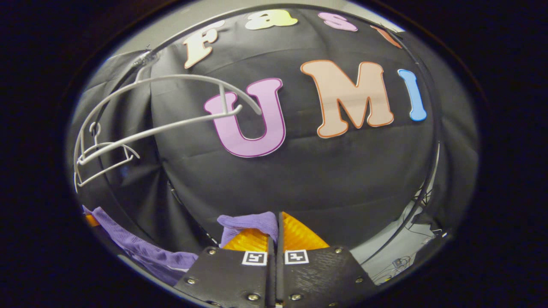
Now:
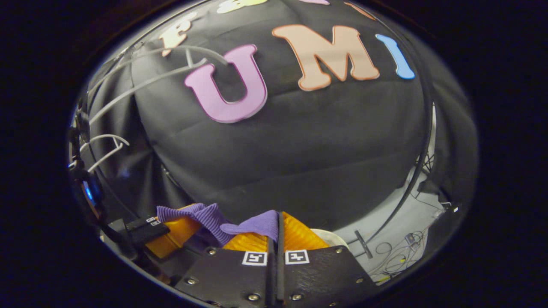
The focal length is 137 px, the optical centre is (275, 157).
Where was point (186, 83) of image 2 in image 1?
[206, 107]
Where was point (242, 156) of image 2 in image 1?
[250, 190]
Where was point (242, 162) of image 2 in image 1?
[250, 195]
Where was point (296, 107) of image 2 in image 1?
[311, 151]
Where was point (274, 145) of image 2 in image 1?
[284, 184]
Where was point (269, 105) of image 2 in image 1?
[285, 147]
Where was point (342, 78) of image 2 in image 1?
[358, 125]
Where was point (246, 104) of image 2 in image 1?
[263, 142]
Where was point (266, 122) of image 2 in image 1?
[280, 162]
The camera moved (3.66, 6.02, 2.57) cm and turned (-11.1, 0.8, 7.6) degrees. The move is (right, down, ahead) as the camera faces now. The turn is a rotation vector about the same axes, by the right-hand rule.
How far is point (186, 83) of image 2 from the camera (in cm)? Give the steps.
Same point in image 1: (206, 107)
Lens distortion: too large to triangulate
Depth: about 36.8 cm
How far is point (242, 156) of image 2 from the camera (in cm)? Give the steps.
Same point in image 1: (250, 190)
Lens distortion: too large to triangulate
Depth: about 51.3 cm
